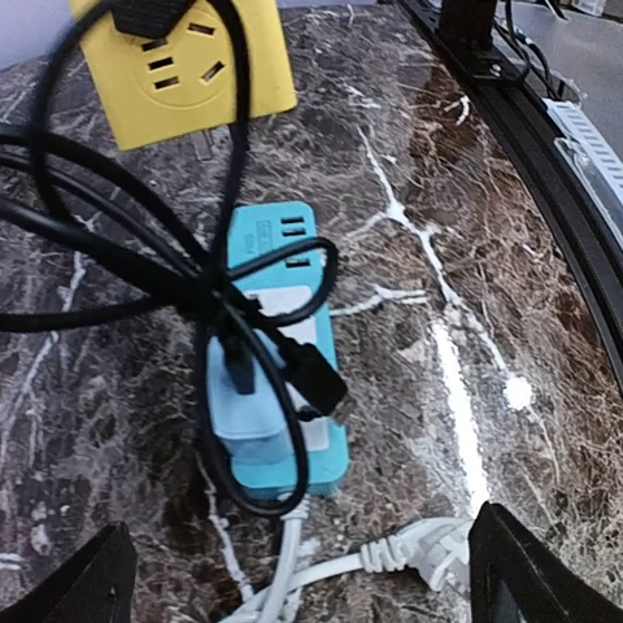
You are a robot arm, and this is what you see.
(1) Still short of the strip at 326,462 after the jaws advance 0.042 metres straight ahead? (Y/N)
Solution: Y
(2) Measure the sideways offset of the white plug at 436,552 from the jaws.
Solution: 0.062 metres right
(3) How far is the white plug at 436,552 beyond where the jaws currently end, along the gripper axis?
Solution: 0.039 metres
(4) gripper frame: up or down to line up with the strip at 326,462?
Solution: down
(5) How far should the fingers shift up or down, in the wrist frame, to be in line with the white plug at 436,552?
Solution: 0.063 metres down
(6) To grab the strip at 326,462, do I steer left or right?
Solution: right
